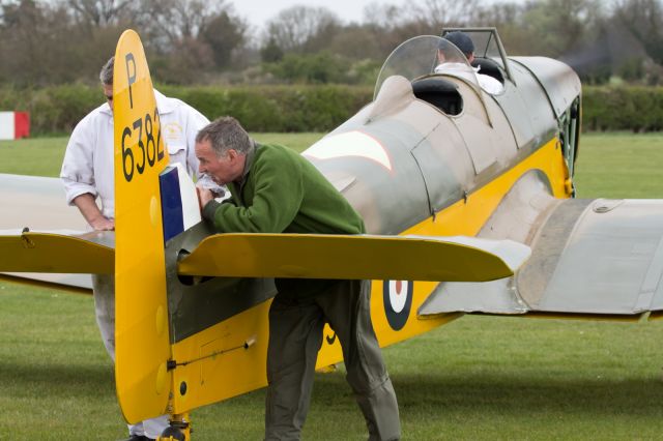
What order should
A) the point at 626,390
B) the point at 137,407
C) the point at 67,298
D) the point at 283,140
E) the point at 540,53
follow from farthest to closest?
the point at 283,140
the point at 540,53
the point at 67,298
the point at 626,390
the point at 137,407

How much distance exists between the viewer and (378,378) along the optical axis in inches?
433

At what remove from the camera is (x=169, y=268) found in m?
9.68

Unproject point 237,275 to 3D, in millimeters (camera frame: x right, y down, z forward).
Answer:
(-391, 231, 9737)

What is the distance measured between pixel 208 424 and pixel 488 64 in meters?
6.28

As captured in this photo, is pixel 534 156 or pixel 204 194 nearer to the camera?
pixel 204 194

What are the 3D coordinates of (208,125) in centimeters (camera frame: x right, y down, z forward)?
(-54, -42, 1025)

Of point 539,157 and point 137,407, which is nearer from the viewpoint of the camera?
point 137,407

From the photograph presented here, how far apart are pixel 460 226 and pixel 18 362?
378 cm

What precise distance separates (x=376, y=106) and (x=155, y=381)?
246 inches

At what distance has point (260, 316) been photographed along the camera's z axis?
11.0 metres

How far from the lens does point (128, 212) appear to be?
911 centimetres

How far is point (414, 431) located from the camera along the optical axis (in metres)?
13.3

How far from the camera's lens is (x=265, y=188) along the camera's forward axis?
1012cm

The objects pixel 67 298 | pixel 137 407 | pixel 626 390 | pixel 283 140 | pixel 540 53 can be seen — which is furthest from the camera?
pixel 283 140

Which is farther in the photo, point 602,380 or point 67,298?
point 67,298

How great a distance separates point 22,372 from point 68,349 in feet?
6.00

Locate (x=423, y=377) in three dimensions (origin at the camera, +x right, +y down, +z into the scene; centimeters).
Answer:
(66, 112, 1669)

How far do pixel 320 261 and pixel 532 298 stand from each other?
5.11 m

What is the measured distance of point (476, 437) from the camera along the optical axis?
1296 cm

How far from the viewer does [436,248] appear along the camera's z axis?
28.5 feet

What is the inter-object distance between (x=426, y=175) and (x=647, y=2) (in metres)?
15.8

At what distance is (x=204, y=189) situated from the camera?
10440 millimetres
